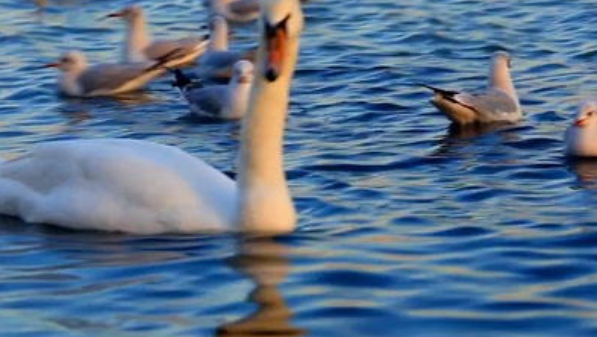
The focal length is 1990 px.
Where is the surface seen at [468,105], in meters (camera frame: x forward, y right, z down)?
(14.18, 1.22, -0.45)

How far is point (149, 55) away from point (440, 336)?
9142 millimetres

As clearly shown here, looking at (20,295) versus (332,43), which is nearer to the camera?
(20,295)

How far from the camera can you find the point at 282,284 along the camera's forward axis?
31.9ft

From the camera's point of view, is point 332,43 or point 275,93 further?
point 332,43

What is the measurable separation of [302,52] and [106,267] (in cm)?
817

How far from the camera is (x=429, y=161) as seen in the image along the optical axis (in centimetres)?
1318

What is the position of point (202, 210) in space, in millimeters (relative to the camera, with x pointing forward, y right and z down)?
(10636, -512, 222)

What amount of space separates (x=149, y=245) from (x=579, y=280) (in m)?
2.31

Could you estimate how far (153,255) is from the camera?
10285 mm

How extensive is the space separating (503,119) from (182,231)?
14.5 feet

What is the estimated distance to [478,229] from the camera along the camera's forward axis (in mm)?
10893

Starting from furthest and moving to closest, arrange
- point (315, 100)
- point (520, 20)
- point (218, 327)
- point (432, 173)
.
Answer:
point (520, 20)
point (315, 100)
point (432, 173)
point (218, 327)

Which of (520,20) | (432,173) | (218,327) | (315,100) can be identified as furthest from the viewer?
(520,20)

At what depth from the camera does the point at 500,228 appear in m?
10.9

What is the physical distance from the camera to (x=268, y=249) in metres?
10.4

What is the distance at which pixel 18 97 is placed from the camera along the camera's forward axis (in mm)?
16173

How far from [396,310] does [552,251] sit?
146 centimetres

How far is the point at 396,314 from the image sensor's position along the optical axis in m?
9.08

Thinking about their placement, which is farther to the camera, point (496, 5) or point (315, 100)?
point (496, 5)

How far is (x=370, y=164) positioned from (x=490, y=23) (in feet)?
21.7

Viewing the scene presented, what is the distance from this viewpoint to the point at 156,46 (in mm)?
17589

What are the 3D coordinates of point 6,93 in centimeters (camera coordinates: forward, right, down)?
(1622, -236, -61)
